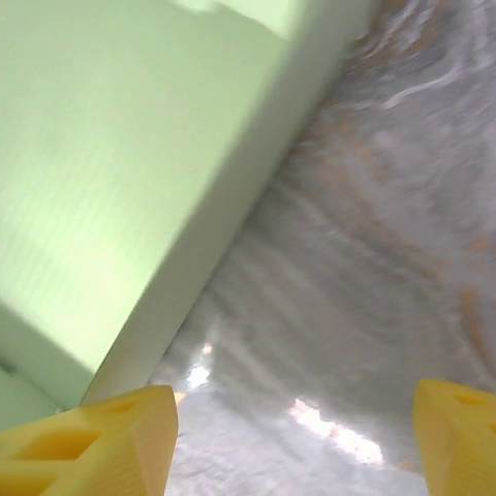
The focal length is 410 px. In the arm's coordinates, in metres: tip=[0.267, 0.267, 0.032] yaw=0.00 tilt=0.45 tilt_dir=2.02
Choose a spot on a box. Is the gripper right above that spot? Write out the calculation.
Box: at (113, 176)
Where the gripper would land: (307, 374)
Offset right in the image ≈ -0.056 m
Offset up in the image ≈ 0.056 m
Image right, in the arm's axes = (cos(yaw), sin(yaw)) = (cos(0.00), sin(0.00)) = (1.000, 0.000)
Image up, in the arm's axes = (-sin(yaw), cos(yaw)) = (0.000, 1.000)
Move = offset right · image right + offset up · image up = -0.056 · (1.000, 0.000) + 0.056 · (0.000, 1.000) = (-0.056, 0.056) m
New position = tip + move = (0.267, 0.267) + (-0.056, 0.056) = (0.211, 0.323) m
Length of the move = √((-0.056)² + 0.056²) = 0.079 m
Lined up (within 0.02 m)? 0.079 ≥ 0.02, so no
